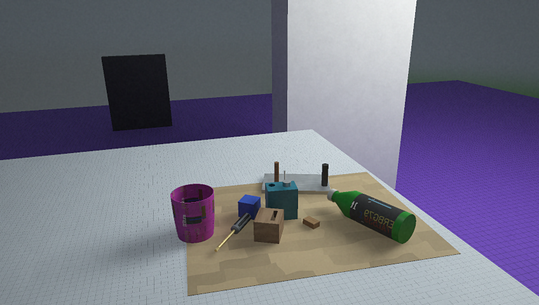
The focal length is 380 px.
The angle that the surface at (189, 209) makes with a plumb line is 1 deg.
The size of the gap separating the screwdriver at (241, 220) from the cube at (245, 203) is 0.5 centimeters.
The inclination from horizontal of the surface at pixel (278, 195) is 90 deg.
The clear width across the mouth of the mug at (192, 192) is 8.6 centimeters.
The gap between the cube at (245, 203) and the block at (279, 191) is 1.1 centimeters.
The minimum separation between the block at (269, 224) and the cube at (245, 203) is 2.9 centimeters.
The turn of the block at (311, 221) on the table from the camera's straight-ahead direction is 40 deg.
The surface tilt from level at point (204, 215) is 87 deg.
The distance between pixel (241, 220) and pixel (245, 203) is 4.7 centimeters.
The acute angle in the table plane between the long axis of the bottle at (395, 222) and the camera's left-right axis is 50 deg.
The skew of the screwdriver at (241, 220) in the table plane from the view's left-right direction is 67 deg.
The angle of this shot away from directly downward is 70 deg.
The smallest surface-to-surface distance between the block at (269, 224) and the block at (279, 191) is 2.0 centimeters.
